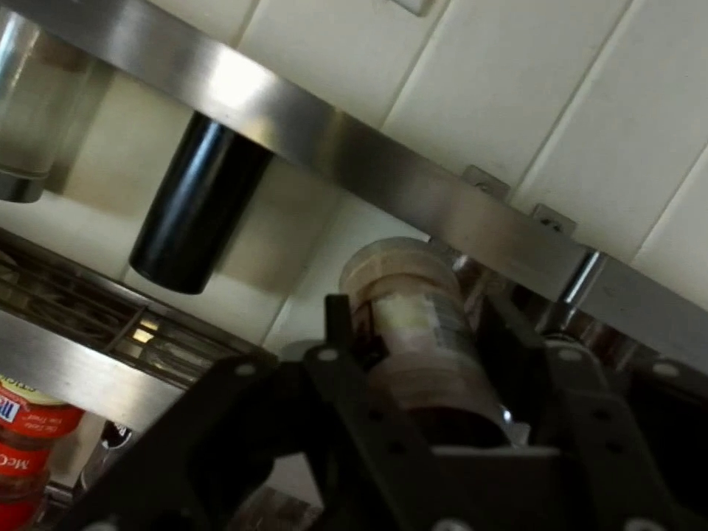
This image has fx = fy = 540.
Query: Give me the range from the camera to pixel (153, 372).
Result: 21.6cm.
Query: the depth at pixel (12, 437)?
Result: 25.1cm.
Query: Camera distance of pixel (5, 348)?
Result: 20.1cm.
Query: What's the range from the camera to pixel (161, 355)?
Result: 23.9cm.
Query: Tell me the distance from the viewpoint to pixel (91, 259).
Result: 28.1cm.
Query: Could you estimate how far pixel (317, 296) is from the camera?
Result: 30.4cm.
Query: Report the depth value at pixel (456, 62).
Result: 28.7cm.
